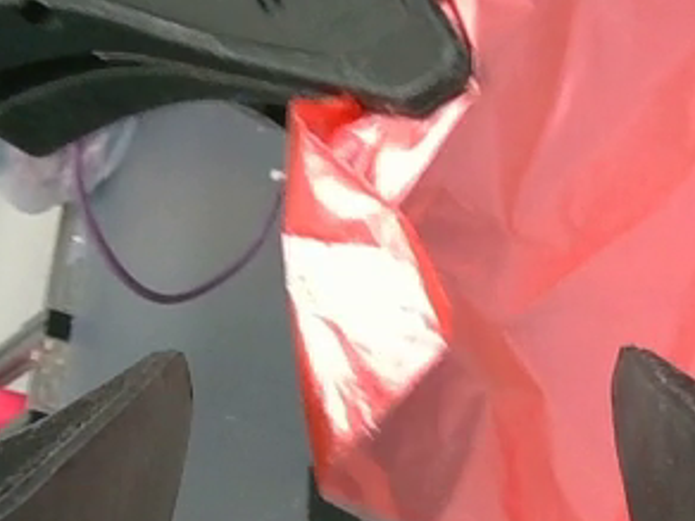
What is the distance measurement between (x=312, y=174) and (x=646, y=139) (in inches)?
2.23

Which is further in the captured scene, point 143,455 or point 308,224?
point 308,224

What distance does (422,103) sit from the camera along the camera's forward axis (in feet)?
0.470

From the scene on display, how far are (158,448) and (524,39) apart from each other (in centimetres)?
8.2

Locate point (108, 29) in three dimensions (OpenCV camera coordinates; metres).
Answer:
(-0.043, -0.041, 0.170)

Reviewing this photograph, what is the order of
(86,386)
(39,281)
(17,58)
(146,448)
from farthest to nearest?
(39,281), (86,386), (17,58), (146,448)

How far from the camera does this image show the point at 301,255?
0.486 feet

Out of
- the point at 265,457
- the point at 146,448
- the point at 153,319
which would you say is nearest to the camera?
the point at 146,448

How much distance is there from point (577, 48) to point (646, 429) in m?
0.061

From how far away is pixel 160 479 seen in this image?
0.134m

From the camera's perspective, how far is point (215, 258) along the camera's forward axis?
77.6 centimetres

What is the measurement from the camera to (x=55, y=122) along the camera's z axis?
0.211 m

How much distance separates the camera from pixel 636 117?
0.506ft

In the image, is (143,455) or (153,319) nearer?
(143,455)

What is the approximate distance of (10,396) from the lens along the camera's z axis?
0.997 m

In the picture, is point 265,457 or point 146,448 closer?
point 146,448

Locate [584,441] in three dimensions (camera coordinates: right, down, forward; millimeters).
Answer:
(40, 30, 154)

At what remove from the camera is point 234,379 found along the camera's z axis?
69.0 centimetres

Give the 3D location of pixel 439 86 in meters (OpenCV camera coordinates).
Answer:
(0.014, -0.026, 0.141)

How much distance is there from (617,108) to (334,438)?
0.233 feet

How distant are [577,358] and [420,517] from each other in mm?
36

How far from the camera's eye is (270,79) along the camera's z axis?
0.524 ft

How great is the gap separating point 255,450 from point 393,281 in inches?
20.46
